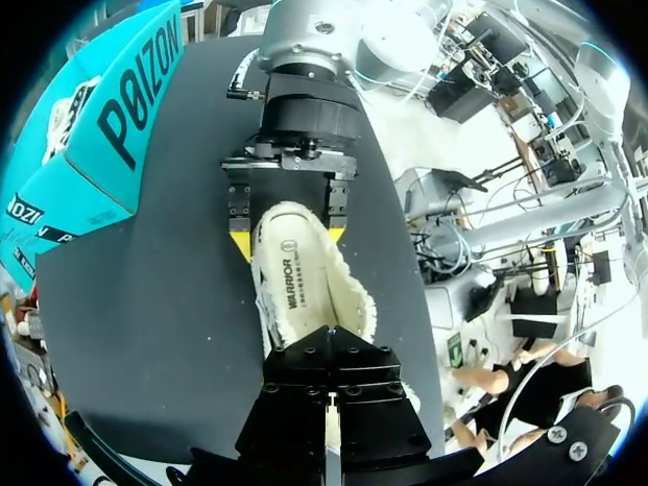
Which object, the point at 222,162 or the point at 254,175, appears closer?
the point at 222,162

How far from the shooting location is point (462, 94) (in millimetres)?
1289

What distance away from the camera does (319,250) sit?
21.5cm

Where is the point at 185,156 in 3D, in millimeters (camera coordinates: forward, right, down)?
(233, -183, -115)

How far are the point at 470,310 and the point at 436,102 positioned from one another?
1.838 meters

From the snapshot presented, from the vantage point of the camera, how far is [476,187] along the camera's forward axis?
832 millimetres

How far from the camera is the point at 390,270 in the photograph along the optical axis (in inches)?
11.69

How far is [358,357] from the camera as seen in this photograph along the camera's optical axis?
8.1 centimetres

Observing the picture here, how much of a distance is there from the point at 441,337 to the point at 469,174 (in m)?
1.502

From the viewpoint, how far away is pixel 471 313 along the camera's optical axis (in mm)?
818

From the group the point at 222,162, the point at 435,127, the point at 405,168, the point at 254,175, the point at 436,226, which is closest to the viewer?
the point at 222,162

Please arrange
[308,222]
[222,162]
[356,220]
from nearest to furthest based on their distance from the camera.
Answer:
[222,162] → [308,222] → [356,220]

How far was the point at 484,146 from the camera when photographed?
6.684ft

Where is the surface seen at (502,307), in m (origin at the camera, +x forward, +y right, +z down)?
(1.411, 1.570, 0.554)

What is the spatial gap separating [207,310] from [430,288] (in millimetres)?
933

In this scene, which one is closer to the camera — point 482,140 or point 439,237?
point 439,237

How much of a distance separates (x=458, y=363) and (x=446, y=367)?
0.129m

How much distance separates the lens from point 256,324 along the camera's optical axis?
0.742 feet

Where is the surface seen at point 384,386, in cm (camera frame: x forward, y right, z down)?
(6.5, 2.2, 5.2)

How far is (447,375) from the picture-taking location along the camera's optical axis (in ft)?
3.693

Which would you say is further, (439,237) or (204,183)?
(439,237)

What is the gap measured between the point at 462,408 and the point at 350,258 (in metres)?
1.880

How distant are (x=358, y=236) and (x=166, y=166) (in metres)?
0.278
